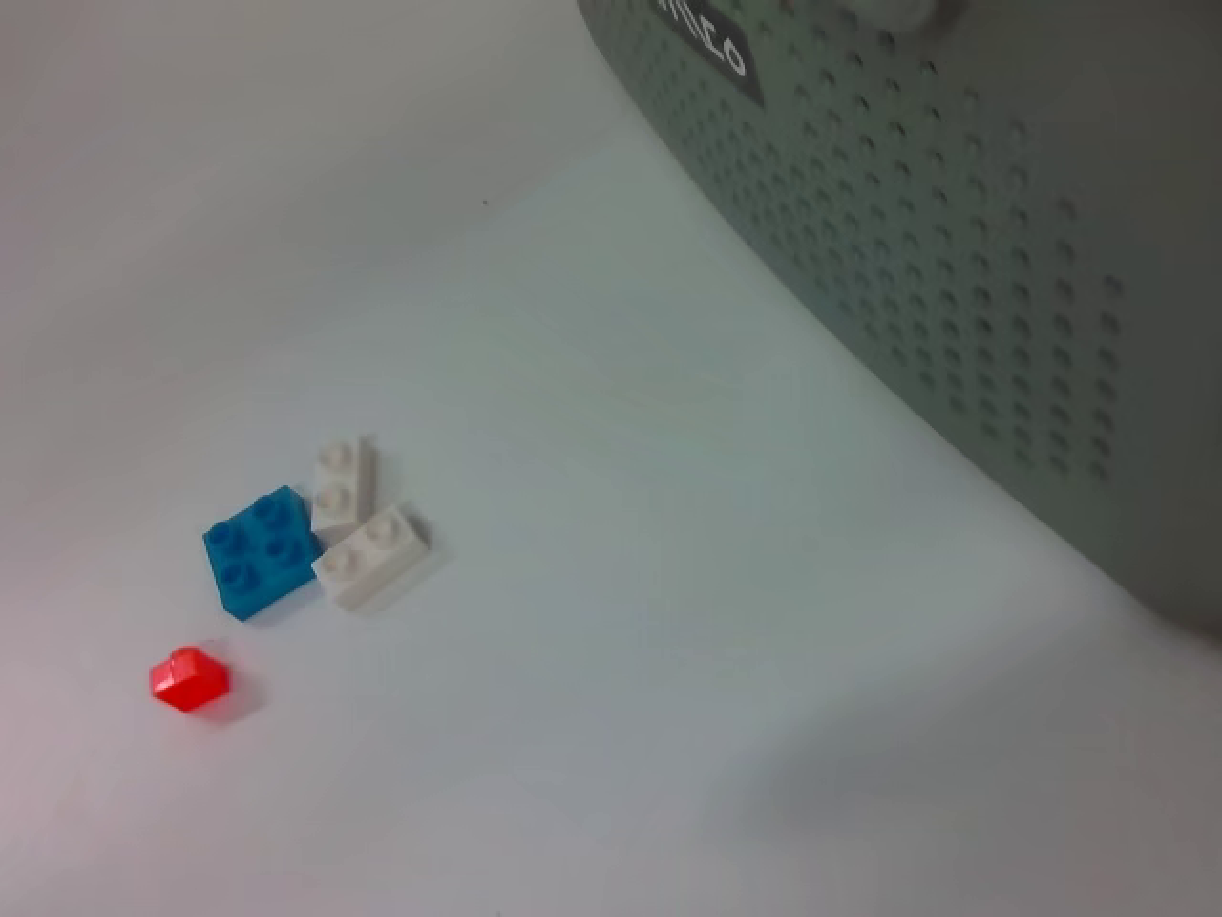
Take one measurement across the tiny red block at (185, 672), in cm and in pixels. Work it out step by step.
True span ≈ 1.8 cm
Edge pixels: (174, 650), (200, 703)
Span in the image = √((200 - 174)² + (703 - 650)²) = 59 px
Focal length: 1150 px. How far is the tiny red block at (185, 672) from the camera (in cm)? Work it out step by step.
Distance = focal length · true span / span in the image = 1150 · 1.8 / 59 = 35.1 cm
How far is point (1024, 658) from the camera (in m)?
0.277
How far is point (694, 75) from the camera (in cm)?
29.3
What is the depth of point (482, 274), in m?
0.395
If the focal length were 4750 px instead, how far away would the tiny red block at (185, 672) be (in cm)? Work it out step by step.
Distance = focal length · true span / span in the image = 4750 · 1.8 / 59 = 144.9 cm
